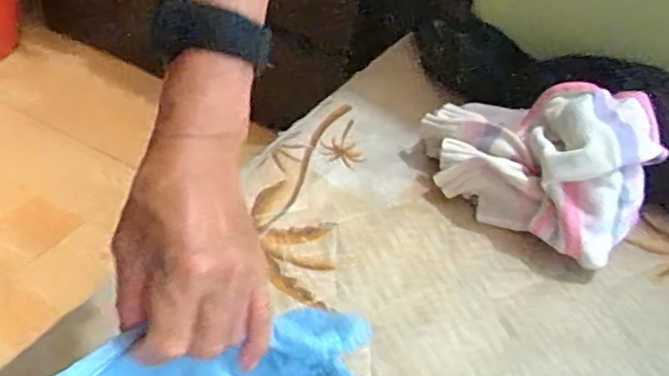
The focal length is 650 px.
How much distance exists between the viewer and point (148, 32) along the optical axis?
137.3 cm

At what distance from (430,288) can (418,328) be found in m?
0.048

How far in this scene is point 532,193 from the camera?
2.031ft

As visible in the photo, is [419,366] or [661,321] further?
[661,321]

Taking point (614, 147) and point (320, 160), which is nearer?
point (614, 147)

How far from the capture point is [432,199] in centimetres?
67.1

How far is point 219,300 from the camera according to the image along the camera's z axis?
317 mm

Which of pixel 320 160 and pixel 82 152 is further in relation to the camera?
pixel 82 152

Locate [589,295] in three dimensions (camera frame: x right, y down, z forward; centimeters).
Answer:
(23.5, 9.9, 60.1)

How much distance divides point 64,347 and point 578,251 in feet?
1.481

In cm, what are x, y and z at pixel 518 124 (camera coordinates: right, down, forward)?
(19.3, -6.6, 68.1)

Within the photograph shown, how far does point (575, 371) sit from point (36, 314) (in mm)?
838

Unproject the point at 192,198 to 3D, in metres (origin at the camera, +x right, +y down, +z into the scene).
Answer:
(-0.071, 0.005, 0.321)

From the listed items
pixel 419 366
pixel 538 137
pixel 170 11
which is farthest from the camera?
pixel 170 11

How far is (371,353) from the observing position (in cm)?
50.2

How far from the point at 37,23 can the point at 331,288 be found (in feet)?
5.275

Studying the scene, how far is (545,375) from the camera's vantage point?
0.521m

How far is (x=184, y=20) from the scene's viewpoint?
1.266m

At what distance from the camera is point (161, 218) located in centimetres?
31.1

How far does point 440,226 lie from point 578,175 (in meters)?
0.137

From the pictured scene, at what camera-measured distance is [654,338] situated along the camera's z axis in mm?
576

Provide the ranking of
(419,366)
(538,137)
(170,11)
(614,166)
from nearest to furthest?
(419,366) < (614,166) < (538,137) < (170,11)

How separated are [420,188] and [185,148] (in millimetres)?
390
